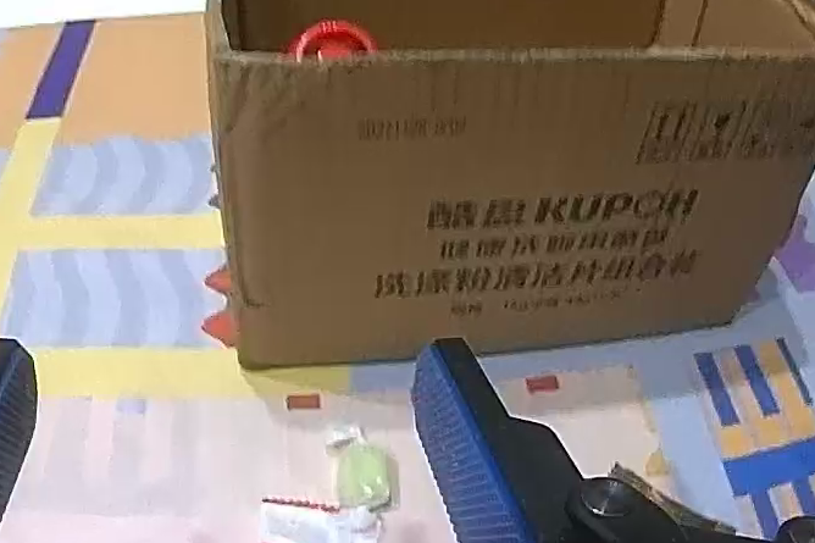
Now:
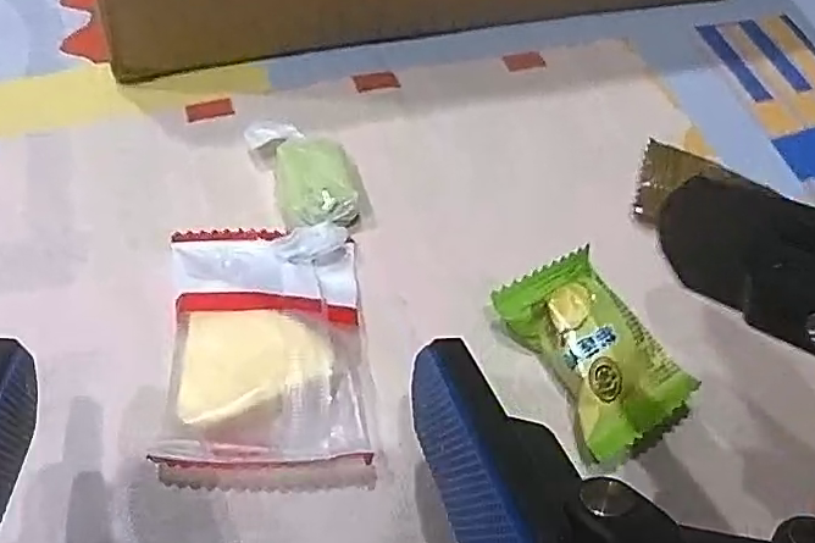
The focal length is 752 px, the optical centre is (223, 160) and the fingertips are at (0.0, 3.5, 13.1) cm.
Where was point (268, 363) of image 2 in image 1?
out of view
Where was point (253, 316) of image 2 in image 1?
out of view
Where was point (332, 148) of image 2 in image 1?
[381, 452]
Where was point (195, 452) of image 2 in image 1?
out of view
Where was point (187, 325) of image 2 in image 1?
out of view
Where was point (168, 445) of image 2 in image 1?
out of view
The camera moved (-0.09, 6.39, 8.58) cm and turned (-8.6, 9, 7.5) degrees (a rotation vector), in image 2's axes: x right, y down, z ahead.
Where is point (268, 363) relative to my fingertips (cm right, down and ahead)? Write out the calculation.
Match in image 1: out of view, so can't triangulate
Estimated depth ~ 14.7 cm
Right of the camera = (x - centre x) * depth / focal length = (268 - 223) * 14.7 / 752 = 0.9 cm
Down from the camera = (y - centre y) * depth / focal length = (363 - 160) * 14.7 / 752 = 4.0 cm
Offset = (right, down, depth) - fingertips = (0.9, 4.0, 14.7) - (0.0, 3.5, 13.1) = (0.9, 0.5, 1.6) cm
Between the fingers? maybe
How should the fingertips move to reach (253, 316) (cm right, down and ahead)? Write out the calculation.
Match in image 1: out of view, so can't triangulate
Estimated depth ~ 15.6 cm
Right of the camera = (x - centre x) * depth / focal length = (253 - 223) * 15.6 / 752 = 0.6 cm
Down from the camera = (y - centre y) * depth / focal length = (316 - 160) * 15.6 / 752 = 3.2 cm
Offset = (right, down, depth) - fingertips = (0.6, 3.2, 15.6) - (0.0, 3.5, 13.1) = (0.6, -0.3, 2.5) cm
Between the fingers? no
